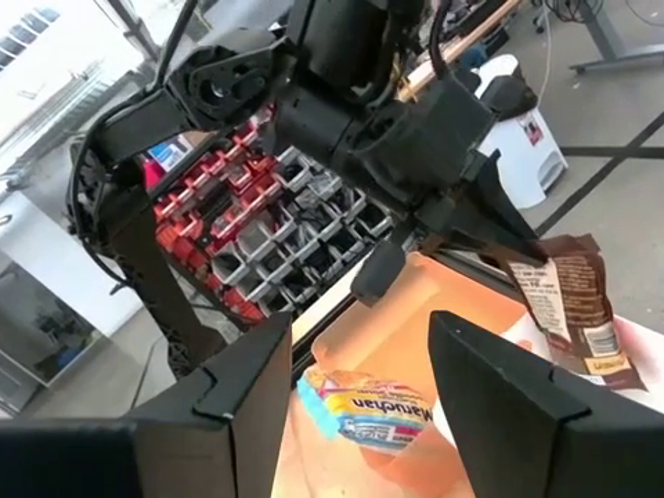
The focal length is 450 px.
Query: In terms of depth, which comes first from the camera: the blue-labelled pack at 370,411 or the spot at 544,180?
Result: the blue-labelled pack at 370,411
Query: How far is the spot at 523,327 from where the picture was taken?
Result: about 34.5 cm
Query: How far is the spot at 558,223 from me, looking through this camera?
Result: about 194.3 cm
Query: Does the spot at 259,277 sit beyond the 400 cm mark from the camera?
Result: no
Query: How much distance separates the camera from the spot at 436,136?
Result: about 24.8 cm
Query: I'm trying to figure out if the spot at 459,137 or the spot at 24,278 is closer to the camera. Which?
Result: the spot at 459,137
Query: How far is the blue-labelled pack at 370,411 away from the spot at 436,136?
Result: about 22.7 cm
